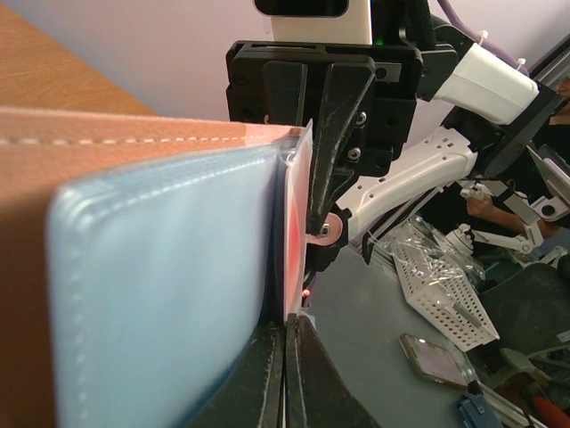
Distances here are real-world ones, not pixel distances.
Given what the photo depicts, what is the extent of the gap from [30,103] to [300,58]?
0.438m

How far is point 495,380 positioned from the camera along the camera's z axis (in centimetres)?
154.5

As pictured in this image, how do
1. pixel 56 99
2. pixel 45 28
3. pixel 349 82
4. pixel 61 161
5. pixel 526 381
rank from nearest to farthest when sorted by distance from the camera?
pixel 61 161 → pixel 349 82 → pixel 56 99 → pixel 45 28 → pixel 526 381

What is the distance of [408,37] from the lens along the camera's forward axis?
0.801ft

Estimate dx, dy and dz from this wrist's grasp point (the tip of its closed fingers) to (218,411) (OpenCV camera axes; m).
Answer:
(-0.011, -0.003, -0.041)

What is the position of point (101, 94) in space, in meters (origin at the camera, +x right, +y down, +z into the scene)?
(-0.299, -0.193, 0.571)

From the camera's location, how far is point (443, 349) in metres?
0.679

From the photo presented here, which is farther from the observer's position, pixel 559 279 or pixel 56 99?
pixel 559 279

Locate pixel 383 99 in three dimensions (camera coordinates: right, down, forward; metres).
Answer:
(0.052, -0.058, 0.180)

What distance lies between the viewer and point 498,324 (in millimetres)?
1958

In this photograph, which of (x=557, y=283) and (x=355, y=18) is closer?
(x=355, y=18)

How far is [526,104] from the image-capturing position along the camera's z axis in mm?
384

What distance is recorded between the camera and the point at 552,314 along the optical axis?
1887mm

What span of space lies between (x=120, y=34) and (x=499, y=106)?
2.002ft

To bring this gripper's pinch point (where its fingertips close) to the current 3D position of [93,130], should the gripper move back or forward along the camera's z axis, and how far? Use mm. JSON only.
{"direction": "back", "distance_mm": 53}

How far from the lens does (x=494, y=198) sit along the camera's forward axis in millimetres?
762

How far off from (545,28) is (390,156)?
0.651 metres

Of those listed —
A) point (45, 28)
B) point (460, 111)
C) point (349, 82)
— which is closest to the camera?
point (349, 82)

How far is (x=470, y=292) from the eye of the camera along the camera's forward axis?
844 millimetres

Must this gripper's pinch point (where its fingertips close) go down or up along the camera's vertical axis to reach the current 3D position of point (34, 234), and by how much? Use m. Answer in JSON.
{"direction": "up", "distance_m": 0.031}

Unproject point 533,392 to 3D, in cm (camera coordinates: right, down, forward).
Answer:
(152.7, 109.9, 209.7)

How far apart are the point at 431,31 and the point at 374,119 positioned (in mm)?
114

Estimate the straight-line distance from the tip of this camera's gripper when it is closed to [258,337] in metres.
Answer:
0.015

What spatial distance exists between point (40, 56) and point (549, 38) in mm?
860

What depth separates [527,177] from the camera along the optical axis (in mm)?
690
